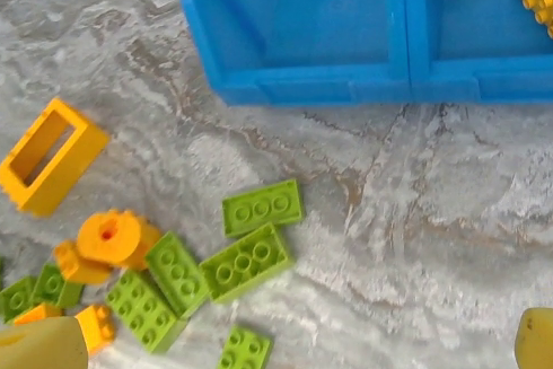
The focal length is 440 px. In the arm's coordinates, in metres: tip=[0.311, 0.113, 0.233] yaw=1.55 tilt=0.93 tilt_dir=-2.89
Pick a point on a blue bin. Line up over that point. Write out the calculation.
Blue bin: pixel (409, 80)
Going straight down, the gripper lands at: (416, 358)
Gap right in the image ~ 0.023 m
Gap up in the image ~ 0.166 m
Image right, in the arm's axes = (cos(yaw), sin(yaw)) = (cos(1.55), sin(1.55)) = (0.021, 1.000)
Image up, in the arm's axes = (-sin(yaw), cos(yaw)) = (-1.000, 0.021)
Move = gap right * image right + gap up * image up = 0.023 * (0.021, 1.000) + 0.166 * (-1.000, 0.021) = (-0.166, 0.026) m
New position = tip + move = (0.311, 0.113) + (-0.166, 0.026) = (0.145, 0.139) m
Length of the move = sqrt((-0.166)**2 + 0.026**2) = 0.168 m
Lined up before the move (within 0.02 m)? 0.168 >= 0.02, so no
